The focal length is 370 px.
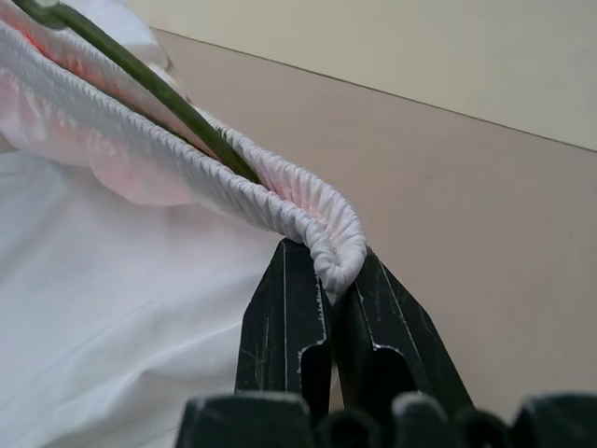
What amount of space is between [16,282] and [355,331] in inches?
8.58

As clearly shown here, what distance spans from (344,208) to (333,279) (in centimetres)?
1.7

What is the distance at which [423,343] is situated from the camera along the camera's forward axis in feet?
0.20

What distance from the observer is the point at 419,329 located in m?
0.06

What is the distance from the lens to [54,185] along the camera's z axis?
0.22 meters

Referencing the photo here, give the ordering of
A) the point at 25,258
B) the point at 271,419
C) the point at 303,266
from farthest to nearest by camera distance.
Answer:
the point at 25,258
the point at 303,266
the point at 271,419

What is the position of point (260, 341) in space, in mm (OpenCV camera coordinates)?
(-6, 19, 60)

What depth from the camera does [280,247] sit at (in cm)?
7.4

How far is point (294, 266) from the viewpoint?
0.07m

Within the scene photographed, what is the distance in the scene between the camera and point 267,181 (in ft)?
0.28

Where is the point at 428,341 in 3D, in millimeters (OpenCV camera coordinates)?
(23, 20, 62)

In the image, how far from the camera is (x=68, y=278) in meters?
0.20

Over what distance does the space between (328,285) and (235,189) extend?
0.03m

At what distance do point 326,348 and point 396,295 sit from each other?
17mm

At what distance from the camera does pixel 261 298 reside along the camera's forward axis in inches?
2.62

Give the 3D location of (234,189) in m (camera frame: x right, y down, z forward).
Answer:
(-0.014, -0.008, 0.084)

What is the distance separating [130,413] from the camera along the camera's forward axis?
13.7cm

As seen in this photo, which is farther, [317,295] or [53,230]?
[53,230]

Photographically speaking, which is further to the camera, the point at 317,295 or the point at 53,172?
the point at 53,172

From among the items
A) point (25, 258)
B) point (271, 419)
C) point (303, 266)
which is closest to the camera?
point (271, 419)

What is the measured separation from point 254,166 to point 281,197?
0.01m

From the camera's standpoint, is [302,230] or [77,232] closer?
[302,230]
